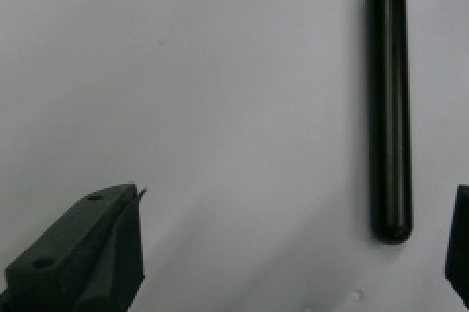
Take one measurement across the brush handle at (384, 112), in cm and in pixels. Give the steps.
Actual size ≈ 1.1 cm
Endpoints: (370, 113), (409, 111)
Size in the image = sqrt((409 - 370)^2 + (113 - 111)^2) = 39 px
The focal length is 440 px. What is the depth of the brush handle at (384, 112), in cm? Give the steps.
Distance = focal length * actual size / size in the image = 440 * 1.1 / 39 = 12.4 cm
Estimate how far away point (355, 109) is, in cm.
13.5
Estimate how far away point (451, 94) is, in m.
0.14
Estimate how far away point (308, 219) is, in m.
0.13
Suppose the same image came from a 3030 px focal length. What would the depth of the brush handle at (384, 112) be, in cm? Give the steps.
Distance = focal length * actual size / size in the image = 3030 * 1.1 / 39 = 85.5 cm
